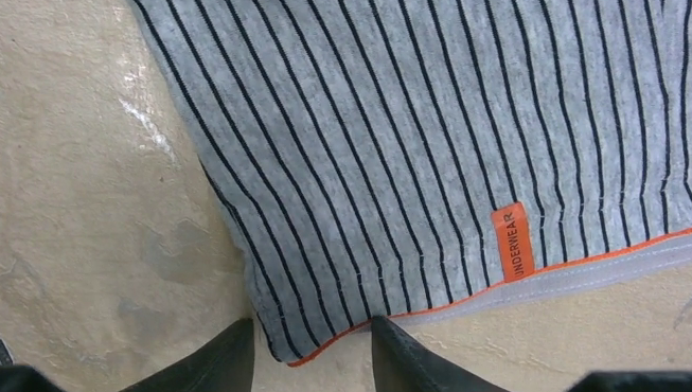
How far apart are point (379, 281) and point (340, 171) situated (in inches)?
1.56

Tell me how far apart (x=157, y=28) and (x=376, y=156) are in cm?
6.4

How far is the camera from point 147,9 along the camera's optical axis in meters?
0.10

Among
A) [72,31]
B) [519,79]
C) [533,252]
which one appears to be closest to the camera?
[72,31]

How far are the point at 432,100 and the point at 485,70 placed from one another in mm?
15

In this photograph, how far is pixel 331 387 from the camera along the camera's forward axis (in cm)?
16.8

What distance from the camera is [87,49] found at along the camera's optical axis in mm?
105

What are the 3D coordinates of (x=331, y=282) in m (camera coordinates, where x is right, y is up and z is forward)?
(-0.005, -0.027, 0.143)

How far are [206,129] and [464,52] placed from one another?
0.07 meters

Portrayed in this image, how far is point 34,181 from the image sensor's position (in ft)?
0.39

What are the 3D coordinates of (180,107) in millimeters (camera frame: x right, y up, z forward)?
(-42, 22, 115)

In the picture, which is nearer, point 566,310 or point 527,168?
point 527,168

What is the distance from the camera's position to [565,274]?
0.16 meters

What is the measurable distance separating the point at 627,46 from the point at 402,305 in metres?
0.10

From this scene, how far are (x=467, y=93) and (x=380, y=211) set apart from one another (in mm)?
40

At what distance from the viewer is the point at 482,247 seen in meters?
0.15

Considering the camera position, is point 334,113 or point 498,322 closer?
point 334,113

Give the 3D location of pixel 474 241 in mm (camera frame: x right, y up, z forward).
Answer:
(39, -14, 144)

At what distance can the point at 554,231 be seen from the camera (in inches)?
5.76

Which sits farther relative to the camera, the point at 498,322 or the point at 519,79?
the point at 498,322

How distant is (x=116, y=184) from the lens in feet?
0.40

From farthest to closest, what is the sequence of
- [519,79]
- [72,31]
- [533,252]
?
[533,252] → [519,79] → [72,31]

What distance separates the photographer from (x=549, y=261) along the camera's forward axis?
0.15 metres
